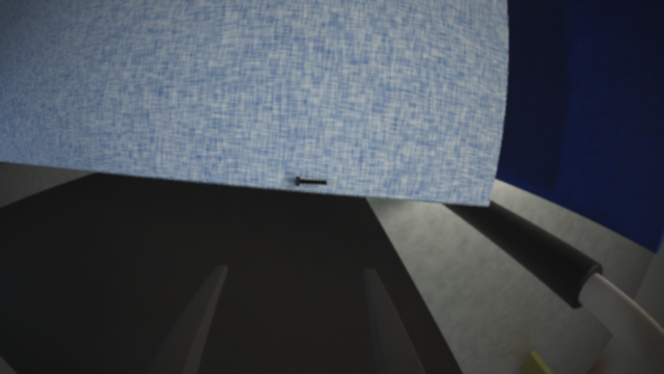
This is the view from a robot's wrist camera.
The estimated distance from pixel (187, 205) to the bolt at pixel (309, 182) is 0.604 m.
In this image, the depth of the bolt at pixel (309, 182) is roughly 0.217 m.
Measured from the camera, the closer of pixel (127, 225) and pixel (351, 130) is pixel (351, 130).
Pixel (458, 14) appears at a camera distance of 0.190 m.
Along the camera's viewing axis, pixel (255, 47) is 0.193 m out.
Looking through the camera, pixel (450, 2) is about 0.187 m away.
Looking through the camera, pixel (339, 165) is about 0.221 m away.
